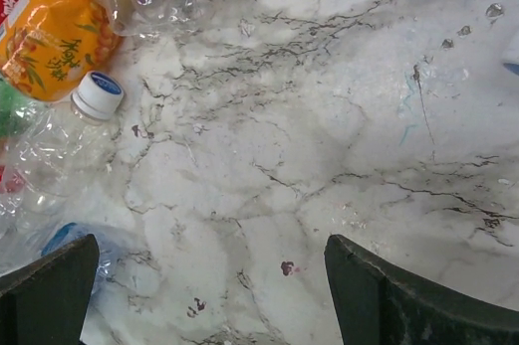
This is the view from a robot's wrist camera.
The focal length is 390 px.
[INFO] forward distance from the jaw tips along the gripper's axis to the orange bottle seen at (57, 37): 16.3 cm
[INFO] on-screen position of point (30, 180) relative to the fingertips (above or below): Above
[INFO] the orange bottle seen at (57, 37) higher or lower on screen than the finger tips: Higher
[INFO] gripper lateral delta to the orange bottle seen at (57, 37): Left by 10.4 cm
